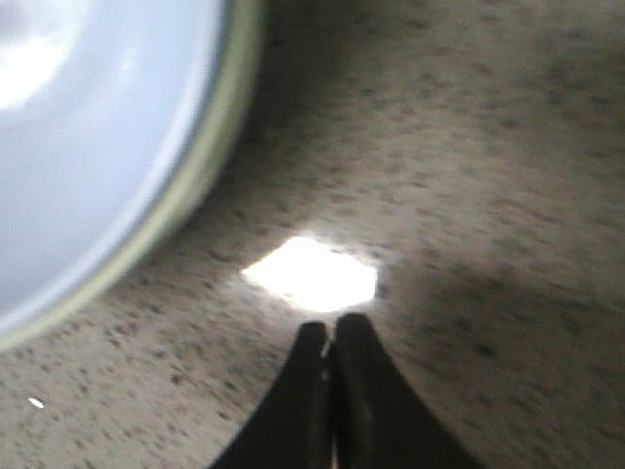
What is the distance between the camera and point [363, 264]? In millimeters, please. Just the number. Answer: 164
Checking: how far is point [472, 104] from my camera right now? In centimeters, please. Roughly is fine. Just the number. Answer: 16
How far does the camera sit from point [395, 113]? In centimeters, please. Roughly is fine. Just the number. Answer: 16
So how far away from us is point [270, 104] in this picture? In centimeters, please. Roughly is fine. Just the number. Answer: 17
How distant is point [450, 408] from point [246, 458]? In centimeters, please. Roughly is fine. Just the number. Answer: 9
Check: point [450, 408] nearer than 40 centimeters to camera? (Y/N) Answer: Y
